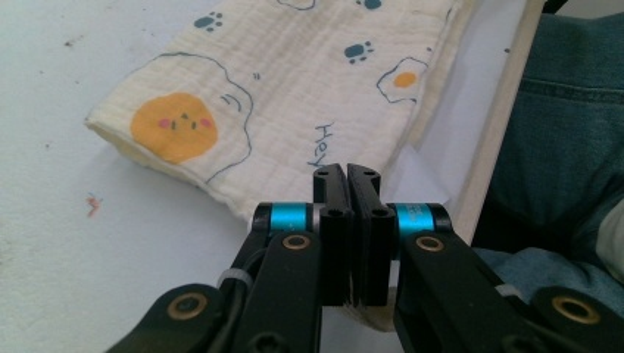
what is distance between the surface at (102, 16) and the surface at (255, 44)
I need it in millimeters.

~142 millimeters

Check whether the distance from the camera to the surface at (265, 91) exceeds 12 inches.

no

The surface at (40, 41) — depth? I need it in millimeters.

~219 millimeters

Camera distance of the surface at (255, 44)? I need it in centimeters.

~16.7 centimeters

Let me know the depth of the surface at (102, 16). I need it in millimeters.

~227 millimeters

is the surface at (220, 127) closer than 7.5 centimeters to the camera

no

